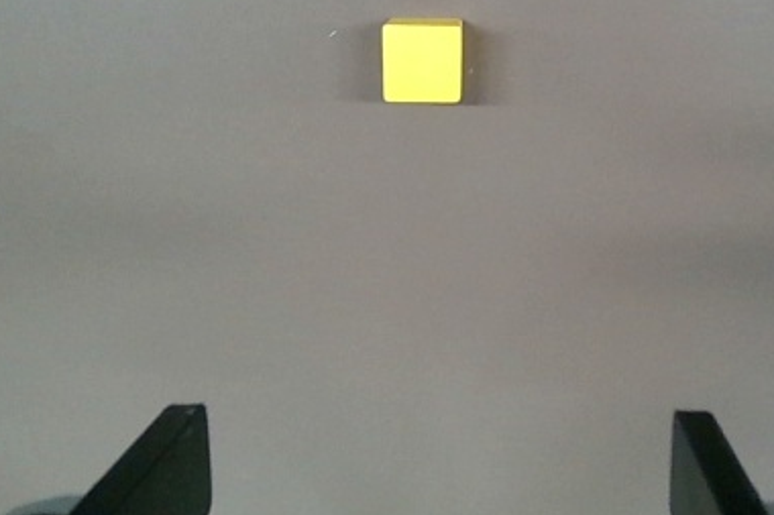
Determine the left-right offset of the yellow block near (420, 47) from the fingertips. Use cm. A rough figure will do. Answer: 4 left
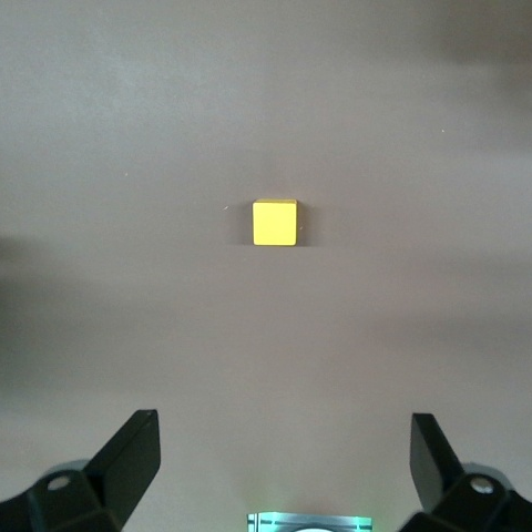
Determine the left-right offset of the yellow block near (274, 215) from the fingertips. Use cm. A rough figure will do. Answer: 4 left
